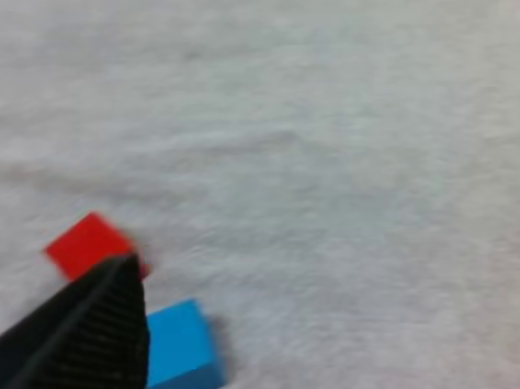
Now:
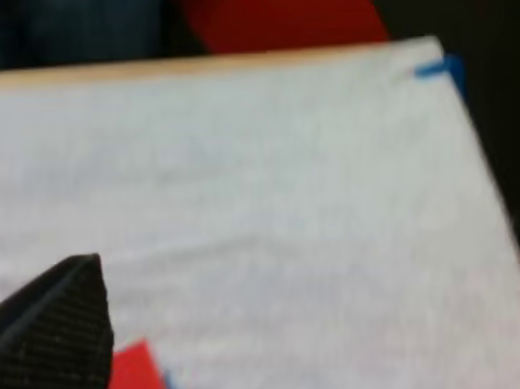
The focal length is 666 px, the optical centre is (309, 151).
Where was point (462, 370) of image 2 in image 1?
[516, 312]
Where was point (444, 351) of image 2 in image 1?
[497, 286]
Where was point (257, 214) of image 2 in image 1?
[291, 106]
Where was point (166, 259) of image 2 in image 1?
[189, 154]
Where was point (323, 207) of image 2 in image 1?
[367, 103]
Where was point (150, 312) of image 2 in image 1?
[172, 216]
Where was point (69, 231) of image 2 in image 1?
[83, 113]
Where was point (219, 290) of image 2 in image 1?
[248, 196]
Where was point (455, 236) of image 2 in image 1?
[519, 148]
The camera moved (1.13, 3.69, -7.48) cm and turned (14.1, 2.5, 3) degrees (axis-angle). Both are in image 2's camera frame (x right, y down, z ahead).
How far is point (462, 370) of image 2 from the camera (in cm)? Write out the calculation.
Same point in image 1: (516, 312)
Lens distortion: small
With the camera's turn undone = (516, 312) rotated by (-14.1, -2.5, -3) degrees = (516, 485)
Disparity in y = 485 − 370 = 115 px
Pixels from centre = 485 − 151 = 334 px
Depth = (focal length × move down − pixels from centre × move ahead) ÷ disparity = (666 × 3.69 − 334 × (-7.48)) ÷ 115 = (2457.54 − (-2498.32)) ÷ 115 = 4955.86 ÷ 115 = 43.1 cm
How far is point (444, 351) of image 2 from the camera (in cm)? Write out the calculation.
Same point in image 1: (497, 286)
Lens distortion: small
With the camera's turn undone = (497, 286) rotated by (-14.1, -2.5, -3) degrees = (492, 456)
Disparity in y = 456 − 351 = 105 px
Pixels from centre = 456 − 151 = 305 px
Depth = (focal length × move down − pixels from centre × move ahead) ÷ disparity = (666 × 3.69 − 305 × (-7.48)) ÷ 105 = (2457.54 − (-2281.4)) ÷ 105 = 4738.94 ÷ 105 = 45.1 cm
